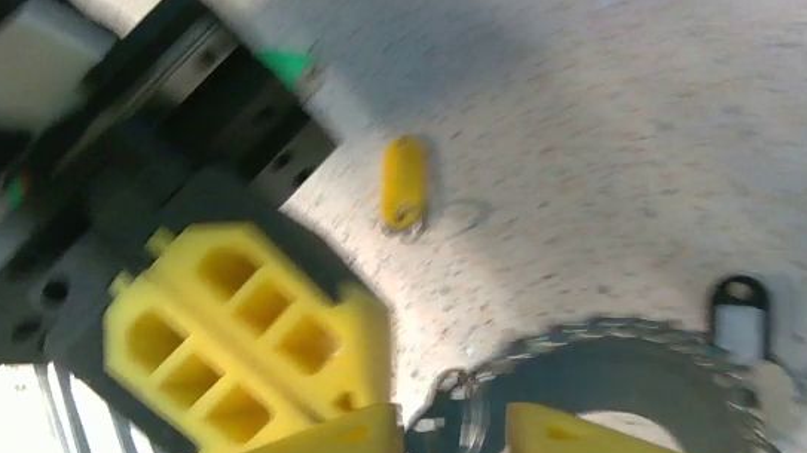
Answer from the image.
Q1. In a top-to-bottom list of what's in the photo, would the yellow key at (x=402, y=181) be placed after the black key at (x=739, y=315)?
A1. no

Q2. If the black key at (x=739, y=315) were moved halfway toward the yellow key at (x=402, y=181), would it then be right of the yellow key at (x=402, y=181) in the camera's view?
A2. yes

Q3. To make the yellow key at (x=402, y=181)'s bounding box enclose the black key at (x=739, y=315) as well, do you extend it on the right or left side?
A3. right

